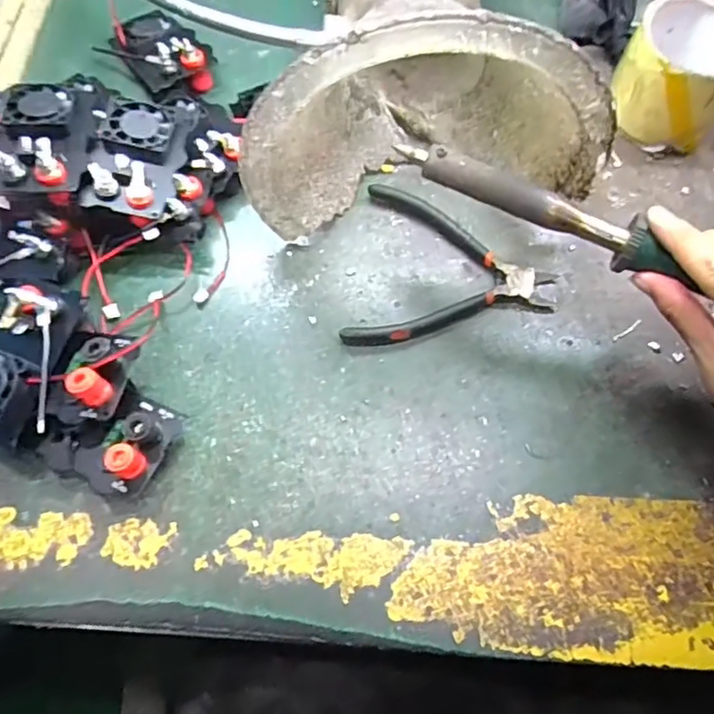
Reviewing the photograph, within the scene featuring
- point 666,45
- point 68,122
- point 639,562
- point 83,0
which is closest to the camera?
point 639,562

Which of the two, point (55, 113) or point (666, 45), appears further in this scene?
point (666, 45)

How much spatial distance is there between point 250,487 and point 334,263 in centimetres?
15.9

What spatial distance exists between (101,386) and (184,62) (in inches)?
10.07

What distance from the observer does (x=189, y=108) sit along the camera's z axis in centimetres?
42.6

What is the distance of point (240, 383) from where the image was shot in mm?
381

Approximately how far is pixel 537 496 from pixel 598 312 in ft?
0.44

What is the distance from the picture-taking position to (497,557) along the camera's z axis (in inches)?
13.32

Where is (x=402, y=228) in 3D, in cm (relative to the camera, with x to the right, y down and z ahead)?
(3.3, -9.2, 41.8)

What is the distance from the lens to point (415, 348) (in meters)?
0.38

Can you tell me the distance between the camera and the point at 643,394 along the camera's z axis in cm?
36.8

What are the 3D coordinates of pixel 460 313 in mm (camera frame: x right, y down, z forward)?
(69, -29, 386)

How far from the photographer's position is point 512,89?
1.241 feet

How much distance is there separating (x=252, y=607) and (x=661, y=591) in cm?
23.0

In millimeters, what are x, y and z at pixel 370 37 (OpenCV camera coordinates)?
(6, -144, 262)

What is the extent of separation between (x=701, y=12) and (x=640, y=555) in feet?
1.27

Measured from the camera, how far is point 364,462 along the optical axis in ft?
1.19

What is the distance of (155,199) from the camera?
15.11 inches

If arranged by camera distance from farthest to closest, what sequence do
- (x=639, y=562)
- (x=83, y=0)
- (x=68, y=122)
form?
(x=83, y=0) → (x=68, y=122) → (x=639, y=562)

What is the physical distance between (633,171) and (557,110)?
12.9 centimetres

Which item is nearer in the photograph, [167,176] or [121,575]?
[121,575]

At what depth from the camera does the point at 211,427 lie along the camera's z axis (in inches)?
14.66

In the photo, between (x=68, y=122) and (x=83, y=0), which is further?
(x=83, y=0)
